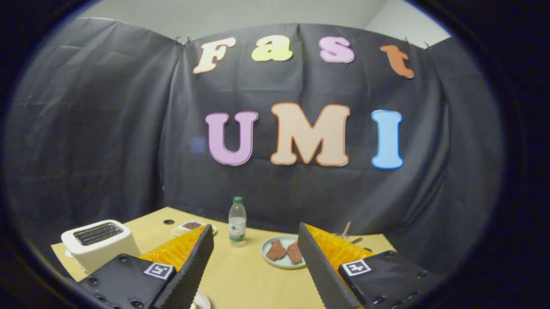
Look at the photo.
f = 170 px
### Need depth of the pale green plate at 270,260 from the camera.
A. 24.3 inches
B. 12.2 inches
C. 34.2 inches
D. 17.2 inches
D

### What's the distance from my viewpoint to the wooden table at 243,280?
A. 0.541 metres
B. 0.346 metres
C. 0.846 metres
B

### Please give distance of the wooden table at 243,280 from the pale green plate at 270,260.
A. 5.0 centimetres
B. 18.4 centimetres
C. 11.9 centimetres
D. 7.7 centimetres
C

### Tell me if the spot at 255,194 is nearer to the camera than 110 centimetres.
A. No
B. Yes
B

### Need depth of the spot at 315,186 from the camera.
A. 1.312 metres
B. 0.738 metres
B

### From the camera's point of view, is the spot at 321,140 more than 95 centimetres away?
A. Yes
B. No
B

